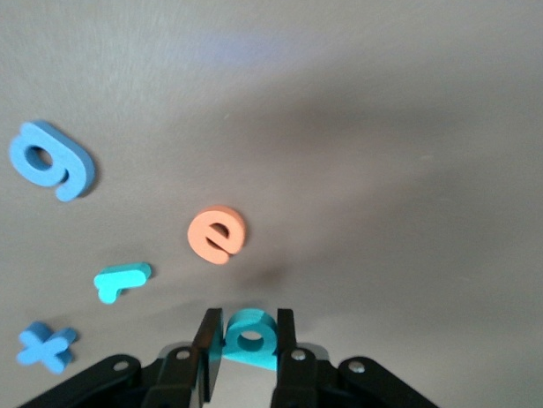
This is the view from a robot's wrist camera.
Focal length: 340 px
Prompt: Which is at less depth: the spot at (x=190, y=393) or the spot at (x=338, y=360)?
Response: the spot at (x=190, y=393)

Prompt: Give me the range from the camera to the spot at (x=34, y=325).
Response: about 178 mm

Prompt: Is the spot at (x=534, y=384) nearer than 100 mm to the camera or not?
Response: no

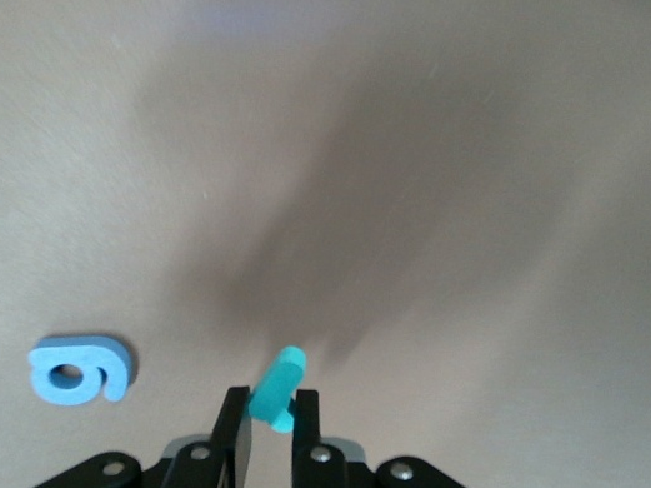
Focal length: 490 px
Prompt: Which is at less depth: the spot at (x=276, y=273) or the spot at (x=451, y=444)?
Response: the spot at (x=276, y=273)

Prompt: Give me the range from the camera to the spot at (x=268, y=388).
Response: about 142 mm

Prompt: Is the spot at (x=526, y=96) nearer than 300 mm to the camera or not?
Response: yes

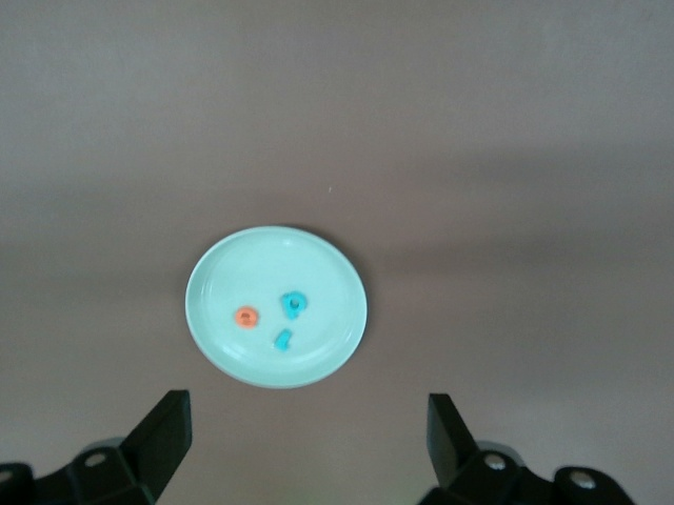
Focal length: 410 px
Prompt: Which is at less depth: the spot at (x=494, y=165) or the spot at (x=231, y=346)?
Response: the spot at (x=494, y=165)

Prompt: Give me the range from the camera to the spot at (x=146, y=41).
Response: about 375 mm

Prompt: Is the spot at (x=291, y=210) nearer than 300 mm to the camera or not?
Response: no

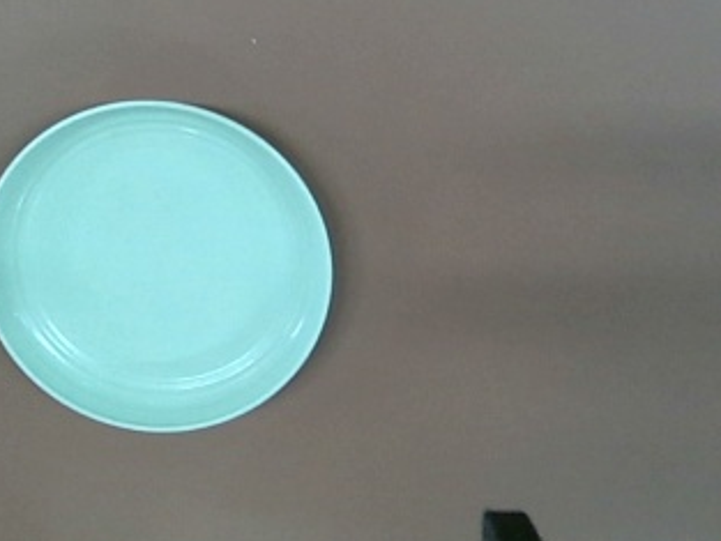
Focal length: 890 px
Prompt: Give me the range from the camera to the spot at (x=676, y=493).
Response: about 590 mm

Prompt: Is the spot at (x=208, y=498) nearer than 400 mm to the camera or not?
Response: no

